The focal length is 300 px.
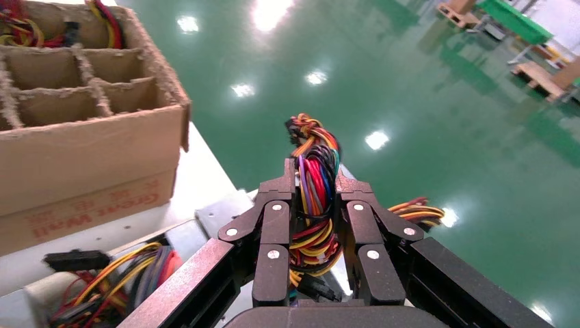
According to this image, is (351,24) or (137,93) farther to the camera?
(351,24)

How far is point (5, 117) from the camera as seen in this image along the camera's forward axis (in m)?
0.350

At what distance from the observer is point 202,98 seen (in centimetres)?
194.5

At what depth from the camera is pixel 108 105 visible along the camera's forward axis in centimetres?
41.2

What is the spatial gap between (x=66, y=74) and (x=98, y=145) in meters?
0.170

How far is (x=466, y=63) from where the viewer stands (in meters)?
4.204

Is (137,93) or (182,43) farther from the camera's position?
(182,43)

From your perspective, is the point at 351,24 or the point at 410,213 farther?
the point at 351,24

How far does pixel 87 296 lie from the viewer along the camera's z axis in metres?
0.242

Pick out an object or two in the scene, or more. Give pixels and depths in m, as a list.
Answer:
- divided cardboard box [88, 143]: 0.374 m

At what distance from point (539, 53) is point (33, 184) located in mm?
6837

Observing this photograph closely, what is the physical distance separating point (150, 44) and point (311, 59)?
2438 mm

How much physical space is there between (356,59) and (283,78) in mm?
1057

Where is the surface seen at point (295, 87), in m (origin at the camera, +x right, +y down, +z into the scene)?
(0.024, -0.648, 2.407)

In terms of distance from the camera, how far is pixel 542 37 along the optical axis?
167.08 inches

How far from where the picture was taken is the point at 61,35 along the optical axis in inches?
18.83

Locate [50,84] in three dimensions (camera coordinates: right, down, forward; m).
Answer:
(-0.372, -0.128, 0.455)

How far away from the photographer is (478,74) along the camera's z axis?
414.0 cm
